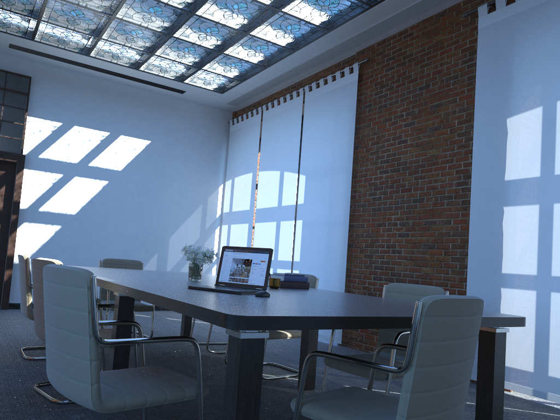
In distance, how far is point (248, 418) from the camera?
1.75 metres

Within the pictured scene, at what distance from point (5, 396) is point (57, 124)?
591cm

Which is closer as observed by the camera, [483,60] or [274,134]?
[483,60]

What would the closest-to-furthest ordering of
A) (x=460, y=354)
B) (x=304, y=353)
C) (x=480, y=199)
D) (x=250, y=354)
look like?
(x=250, y=354)
(x=460, y=354)
(x=304, y=353)
(x=480, y=199)

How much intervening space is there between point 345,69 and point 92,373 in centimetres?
580

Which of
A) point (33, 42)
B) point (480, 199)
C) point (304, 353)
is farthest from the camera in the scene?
point (33, 42)

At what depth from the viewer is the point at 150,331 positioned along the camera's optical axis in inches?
250

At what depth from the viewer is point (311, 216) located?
23.2 feet

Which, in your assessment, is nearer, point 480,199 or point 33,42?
point 480,199

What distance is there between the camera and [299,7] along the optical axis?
570cm

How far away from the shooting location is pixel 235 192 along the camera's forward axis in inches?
361

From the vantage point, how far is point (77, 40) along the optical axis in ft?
23.1

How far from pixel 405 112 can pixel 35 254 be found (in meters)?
6.07

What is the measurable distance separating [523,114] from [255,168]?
16.2 feet

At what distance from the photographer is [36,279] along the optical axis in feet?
10.9

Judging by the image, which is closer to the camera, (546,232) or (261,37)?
(546,232)

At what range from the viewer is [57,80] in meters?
8.03

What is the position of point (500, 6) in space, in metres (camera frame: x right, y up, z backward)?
(2.18, 2.20, -4.79)

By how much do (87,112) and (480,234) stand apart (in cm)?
667

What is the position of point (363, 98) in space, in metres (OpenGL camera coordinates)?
(1.12, 1.76, -6.49)

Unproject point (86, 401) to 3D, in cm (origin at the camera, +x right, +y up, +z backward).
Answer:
(-78, -69, -194)

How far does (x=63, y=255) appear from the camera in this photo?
803 cm

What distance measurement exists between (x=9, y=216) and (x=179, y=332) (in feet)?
11.7
